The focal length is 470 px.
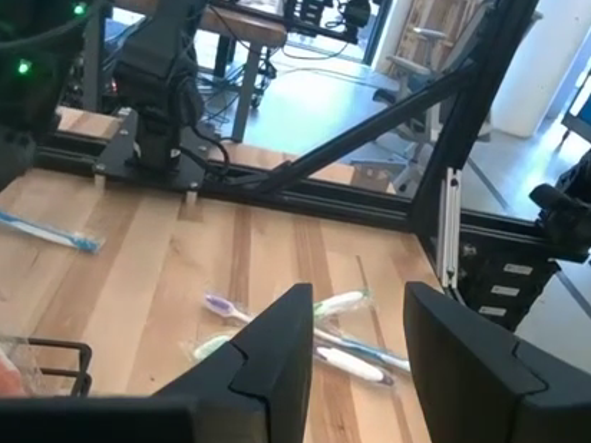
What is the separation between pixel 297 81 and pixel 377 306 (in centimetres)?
340.8

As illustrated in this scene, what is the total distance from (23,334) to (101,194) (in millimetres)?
219

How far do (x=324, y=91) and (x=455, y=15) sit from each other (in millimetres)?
1254

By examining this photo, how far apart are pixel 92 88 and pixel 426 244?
5.446 feet

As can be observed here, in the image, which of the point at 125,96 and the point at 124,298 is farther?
the point at 125,96

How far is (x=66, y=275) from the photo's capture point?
428 mm

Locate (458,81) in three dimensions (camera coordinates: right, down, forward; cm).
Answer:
(18.9, -16.3, 52.7)

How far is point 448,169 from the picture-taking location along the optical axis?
587 mm

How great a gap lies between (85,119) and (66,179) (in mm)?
175

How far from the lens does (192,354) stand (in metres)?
0.386

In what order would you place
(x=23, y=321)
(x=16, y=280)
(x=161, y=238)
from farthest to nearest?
(x=161, y=238), (x=16, y=280), (x=23, y=321)

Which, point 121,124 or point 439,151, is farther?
point 121,124

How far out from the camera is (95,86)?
1846 mm

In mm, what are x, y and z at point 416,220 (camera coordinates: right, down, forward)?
(168, -2, 634)

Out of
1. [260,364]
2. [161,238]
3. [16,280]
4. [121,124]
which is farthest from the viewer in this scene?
[121,124]

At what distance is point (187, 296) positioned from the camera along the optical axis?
1.449ft

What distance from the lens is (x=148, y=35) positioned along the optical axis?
19.50 inches

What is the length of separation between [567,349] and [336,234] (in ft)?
5.738

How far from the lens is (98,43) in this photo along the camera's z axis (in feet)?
5.759

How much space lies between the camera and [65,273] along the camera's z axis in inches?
16.98

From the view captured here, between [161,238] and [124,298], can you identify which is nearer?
[124,298]

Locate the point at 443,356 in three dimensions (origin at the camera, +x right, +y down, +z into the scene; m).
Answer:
(0.026, 0.024, 0.080)

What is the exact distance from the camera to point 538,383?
0.059 m
